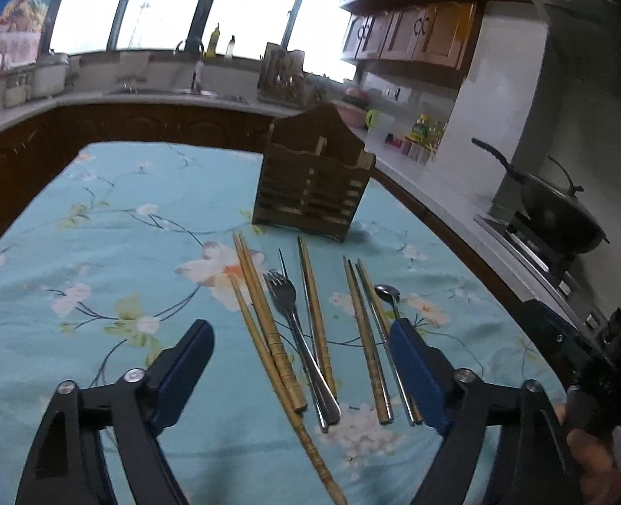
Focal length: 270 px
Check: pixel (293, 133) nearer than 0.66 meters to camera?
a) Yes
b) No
a) Yes

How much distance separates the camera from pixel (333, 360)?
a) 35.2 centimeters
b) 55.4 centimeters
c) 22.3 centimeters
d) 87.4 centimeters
c) 22.3 centimeters

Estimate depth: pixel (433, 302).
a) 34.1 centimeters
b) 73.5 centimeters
a) 34.1 centimeters

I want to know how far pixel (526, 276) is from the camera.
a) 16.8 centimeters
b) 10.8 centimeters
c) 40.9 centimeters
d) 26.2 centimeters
c) 40.9 centimeters

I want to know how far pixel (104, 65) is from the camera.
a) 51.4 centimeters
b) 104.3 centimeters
b) 104.3 centimeters

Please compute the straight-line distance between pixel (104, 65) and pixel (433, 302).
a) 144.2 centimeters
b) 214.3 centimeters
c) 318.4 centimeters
b) 214.3 centimeters

